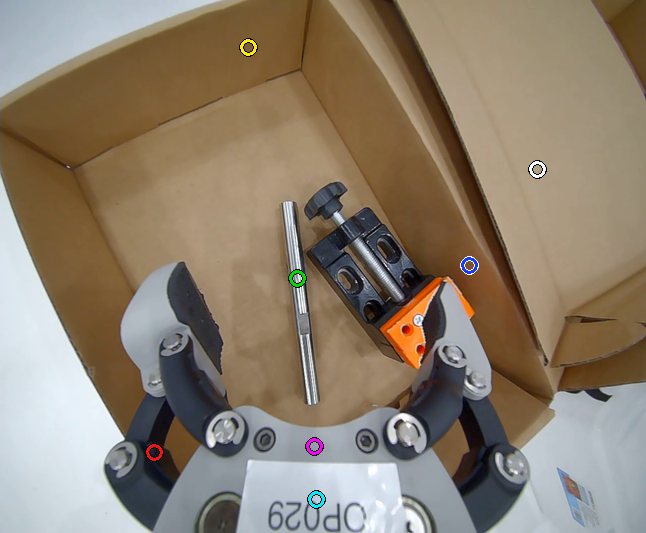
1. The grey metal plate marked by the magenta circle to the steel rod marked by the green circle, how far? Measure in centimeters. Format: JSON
{"estimate_cm": 12.8}
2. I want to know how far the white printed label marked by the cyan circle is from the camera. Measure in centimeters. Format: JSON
{"estimate_cm": 4.7}
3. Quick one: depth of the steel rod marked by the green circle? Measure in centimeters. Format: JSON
{"estimate_cm": 17.9}
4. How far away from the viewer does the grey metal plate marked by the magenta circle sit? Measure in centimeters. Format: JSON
{"estimate_cm": 5.7}
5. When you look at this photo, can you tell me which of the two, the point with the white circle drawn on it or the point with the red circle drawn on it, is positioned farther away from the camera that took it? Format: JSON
{"estimate": "point with the white circle drawn on it"}
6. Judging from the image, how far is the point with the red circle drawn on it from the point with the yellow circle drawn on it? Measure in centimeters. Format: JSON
{"estimate_cm": 23.5}
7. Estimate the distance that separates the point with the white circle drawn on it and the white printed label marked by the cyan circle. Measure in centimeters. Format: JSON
{"estimate_cm": 23.9}
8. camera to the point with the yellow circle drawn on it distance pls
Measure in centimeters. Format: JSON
{"estimate_cm": 16.4}
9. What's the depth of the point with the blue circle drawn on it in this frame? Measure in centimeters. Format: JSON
{"estimate_cm": 15.5}
